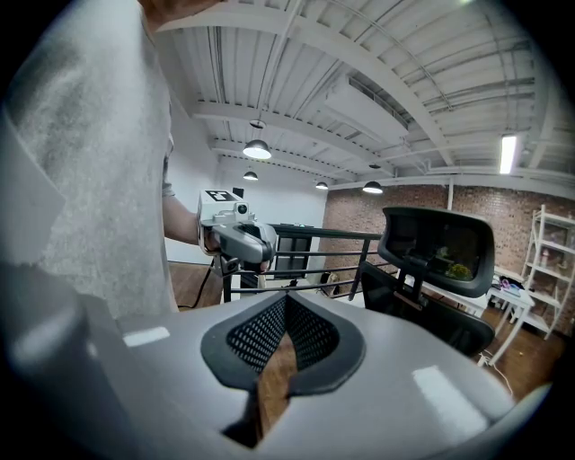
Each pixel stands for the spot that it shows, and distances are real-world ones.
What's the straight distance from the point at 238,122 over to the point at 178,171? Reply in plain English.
The point at 238,122 and the point at 178,171 are 1.82 m apart.
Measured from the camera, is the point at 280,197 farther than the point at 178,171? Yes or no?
Yes
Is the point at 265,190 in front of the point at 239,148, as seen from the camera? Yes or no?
No
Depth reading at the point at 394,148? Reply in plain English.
The estimated depth of the point at 394,148 from the camera is 2.56 m.
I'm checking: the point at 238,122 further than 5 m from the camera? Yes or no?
No
